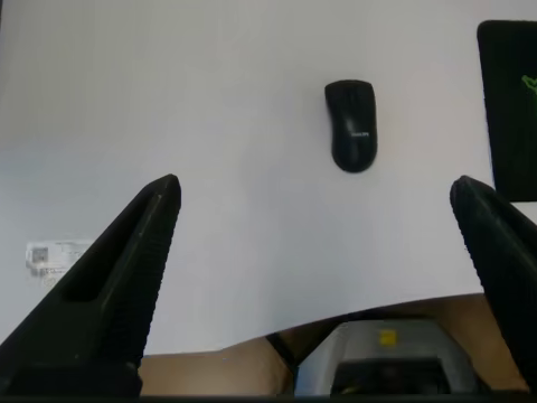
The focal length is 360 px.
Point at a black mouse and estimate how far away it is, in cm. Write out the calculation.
Location: (350, 93)
Edge pixels: (348, 81), (359, 172)
Span in the image = sqrt((359 - 348)^2 + (172 - 81)^2) = 92 px
True span: about 10.7 cm
Depth = focal length * true span / span in the image = 360 * 10.7 / 92 = 41.9 cm
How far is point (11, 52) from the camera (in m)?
0.414
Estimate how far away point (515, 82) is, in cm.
47.4
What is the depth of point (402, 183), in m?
0.438
